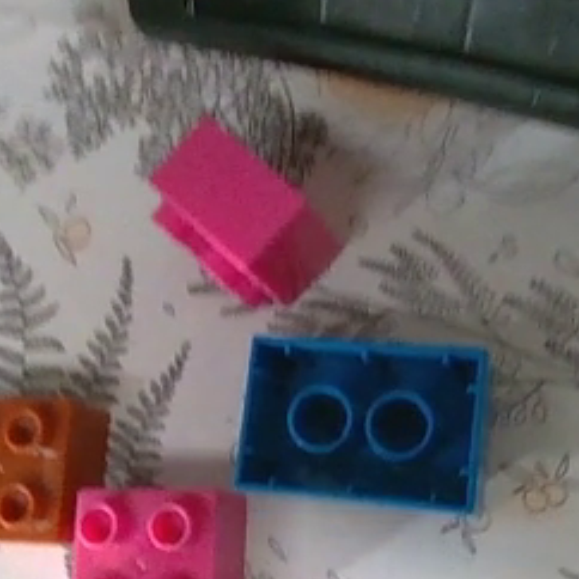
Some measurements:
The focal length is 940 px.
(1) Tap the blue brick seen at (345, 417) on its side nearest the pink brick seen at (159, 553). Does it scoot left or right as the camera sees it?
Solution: right
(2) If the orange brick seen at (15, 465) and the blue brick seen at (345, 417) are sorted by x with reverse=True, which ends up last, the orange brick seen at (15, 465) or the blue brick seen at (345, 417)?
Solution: the orange brick
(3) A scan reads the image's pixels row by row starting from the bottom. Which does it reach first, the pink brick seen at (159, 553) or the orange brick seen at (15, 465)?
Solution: the pink brick
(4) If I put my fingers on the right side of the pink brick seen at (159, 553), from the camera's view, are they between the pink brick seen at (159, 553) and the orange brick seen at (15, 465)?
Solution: no
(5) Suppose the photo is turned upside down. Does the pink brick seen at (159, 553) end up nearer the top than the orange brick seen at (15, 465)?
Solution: yes
